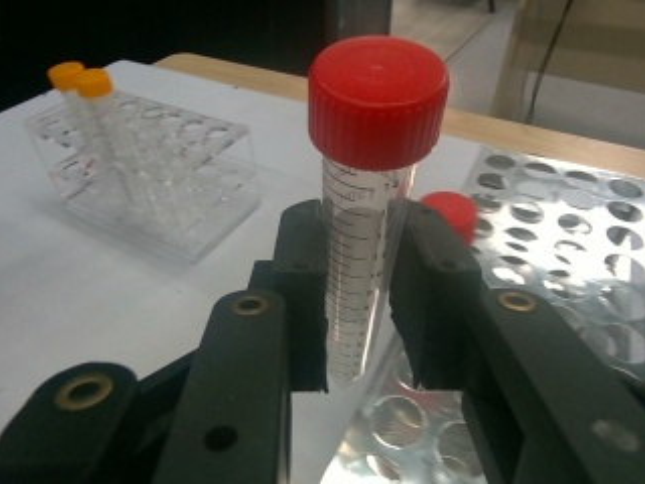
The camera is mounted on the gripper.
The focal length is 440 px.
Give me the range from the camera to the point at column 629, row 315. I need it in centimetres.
Approximately 18.4 centimetres
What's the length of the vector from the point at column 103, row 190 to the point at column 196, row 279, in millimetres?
Approximately 108 millimetres
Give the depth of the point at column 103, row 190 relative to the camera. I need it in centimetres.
Approximately 33.8 centimetres
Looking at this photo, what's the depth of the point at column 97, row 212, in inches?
Approximately 14.4 inches
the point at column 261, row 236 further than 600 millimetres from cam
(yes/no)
No
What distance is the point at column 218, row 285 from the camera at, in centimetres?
Approximately 30.3 centimetres
